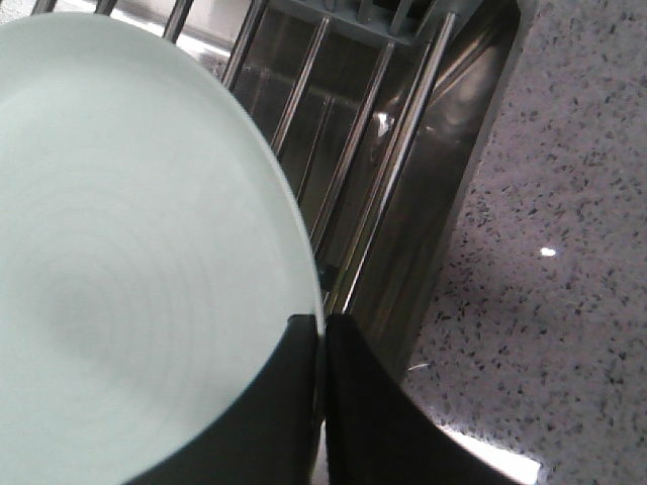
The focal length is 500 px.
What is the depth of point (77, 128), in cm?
15.7
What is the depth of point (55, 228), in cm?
16.0
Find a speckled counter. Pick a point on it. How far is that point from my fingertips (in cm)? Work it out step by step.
Where the fingertips would meet: at (324, 351), depth ≈ 12.0 cm
Speckled counter: at (546, 201), depth ≈ 18.6 cm
Ahead = object depth − fingertip depth = 18.6 − 12.0 = 6.6 cm
Right of the fingertips ≈ 8.2 cm
Down from the fingertips ≈ -4.0 cm
Total distance = √(ahead² + right² + down²) = √(6.6² + 8.2² + (-4.0)²) = 11.3 cm
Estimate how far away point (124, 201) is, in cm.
15.2
